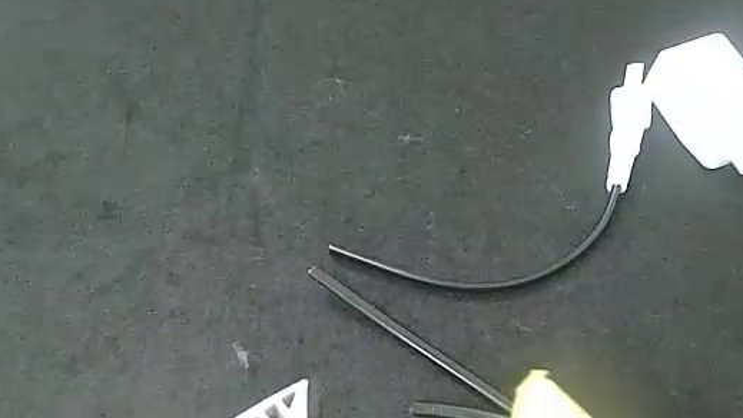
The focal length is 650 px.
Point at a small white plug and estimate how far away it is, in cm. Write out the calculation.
Pixel: (629, 102)
Endpoints: (611, 126), (647, 128)
Size in the image = sqrt((647 - 611)**2 + (128 - 126)**2) = 36 px
True size ~ 1.3 cm
Depth = focal length * true size / size in the image = 650 * 1.3 / 36 = 23.5 cm
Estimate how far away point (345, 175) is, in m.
0.257
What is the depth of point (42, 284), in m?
0.249
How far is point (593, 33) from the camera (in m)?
0.276
